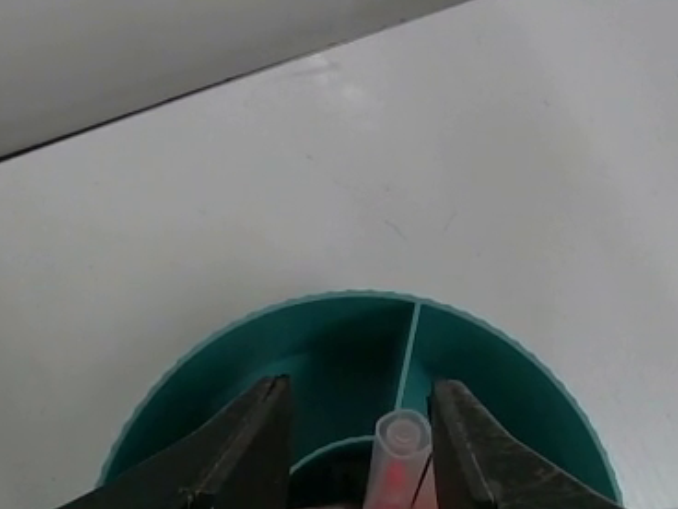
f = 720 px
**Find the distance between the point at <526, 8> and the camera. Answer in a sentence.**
I'd say 0.358 meters.

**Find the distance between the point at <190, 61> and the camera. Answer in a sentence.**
I'd say 0.366 meters.

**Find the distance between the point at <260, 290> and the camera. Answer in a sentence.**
I'd say 0.305 meters.

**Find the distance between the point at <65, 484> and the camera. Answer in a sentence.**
I'd say 0.276 meters.

